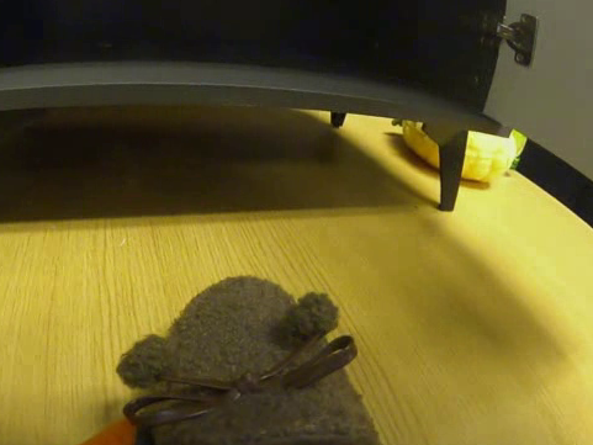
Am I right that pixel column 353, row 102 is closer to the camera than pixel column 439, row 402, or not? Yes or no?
no

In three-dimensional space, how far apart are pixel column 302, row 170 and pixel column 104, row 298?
26.8 cm

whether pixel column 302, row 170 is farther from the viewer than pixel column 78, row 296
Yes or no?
yes

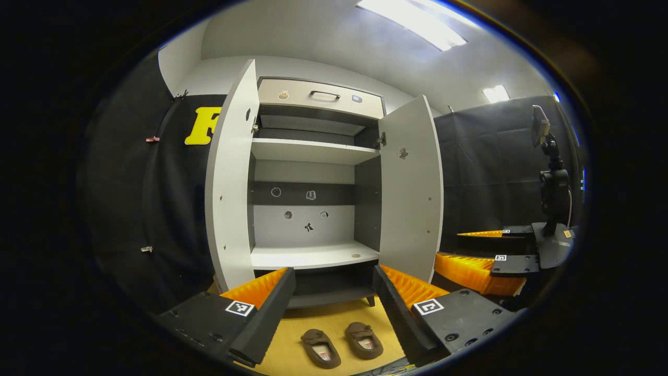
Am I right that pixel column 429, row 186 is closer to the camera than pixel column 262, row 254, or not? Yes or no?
yes

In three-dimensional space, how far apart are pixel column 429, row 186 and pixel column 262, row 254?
60.9 cm

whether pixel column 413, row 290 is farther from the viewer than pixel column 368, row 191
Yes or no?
no

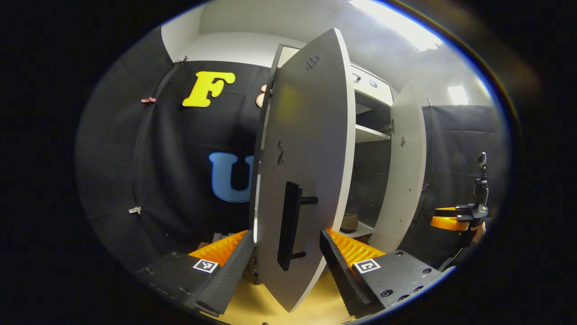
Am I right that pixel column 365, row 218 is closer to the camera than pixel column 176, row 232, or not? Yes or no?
yes

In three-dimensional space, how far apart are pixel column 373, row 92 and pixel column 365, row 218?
61.2 cm

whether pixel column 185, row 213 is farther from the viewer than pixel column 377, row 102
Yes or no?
yes

